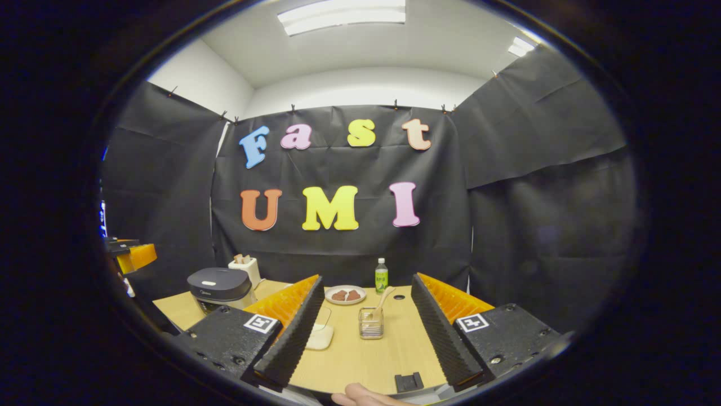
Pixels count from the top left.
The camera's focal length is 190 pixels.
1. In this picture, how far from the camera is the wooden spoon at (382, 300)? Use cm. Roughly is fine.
Roughly 48cm.
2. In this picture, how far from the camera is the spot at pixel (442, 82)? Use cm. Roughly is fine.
Roughly 154cm.
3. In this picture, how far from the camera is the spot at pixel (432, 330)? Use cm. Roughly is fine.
Roughly 8cm.
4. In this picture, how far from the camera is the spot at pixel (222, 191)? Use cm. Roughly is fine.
Roughly 100cm.
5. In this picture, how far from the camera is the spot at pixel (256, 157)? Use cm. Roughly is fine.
Roughly 108cm.
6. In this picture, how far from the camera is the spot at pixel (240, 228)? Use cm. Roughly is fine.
Roughly 100cm.
